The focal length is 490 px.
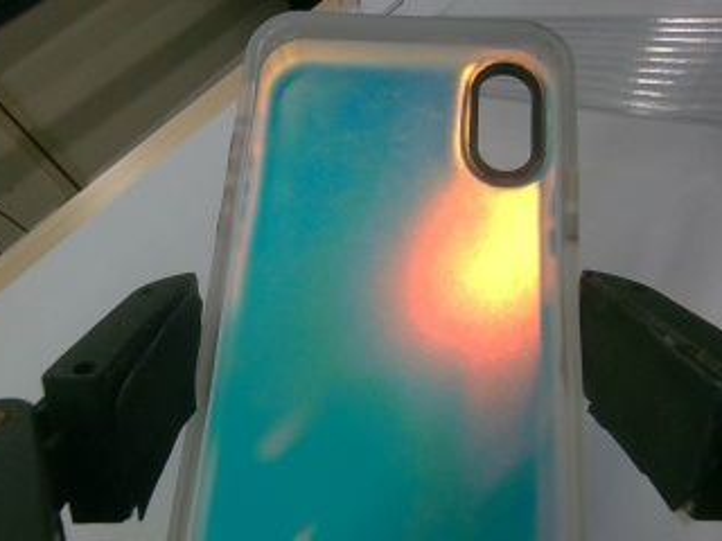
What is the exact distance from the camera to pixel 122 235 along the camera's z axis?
1.077 feet

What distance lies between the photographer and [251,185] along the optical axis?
9.6 cm

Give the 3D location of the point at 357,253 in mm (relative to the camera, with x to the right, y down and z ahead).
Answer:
(-1, -3, 94)

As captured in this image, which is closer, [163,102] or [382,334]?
[382,334]

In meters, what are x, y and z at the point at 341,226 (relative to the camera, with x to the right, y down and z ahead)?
(-0.004, -0.009, 0.096)

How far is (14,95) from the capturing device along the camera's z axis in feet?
3.86

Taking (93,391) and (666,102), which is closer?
(93,391)

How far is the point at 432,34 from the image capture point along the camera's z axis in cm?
10.3

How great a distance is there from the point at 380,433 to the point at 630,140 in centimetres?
22.6

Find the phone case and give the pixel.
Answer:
(391, 296)

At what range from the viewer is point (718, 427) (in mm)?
58

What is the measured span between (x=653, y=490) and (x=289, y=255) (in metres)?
0.14

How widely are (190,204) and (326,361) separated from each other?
0.892 feet

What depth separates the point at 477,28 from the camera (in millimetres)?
102

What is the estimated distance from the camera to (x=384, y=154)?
100 mm

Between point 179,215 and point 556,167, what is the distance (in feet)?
0.92

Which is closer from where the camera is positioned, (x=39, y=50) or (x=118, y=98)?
(x=39, y=50)

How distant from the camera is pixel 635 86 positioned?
0.880 feet
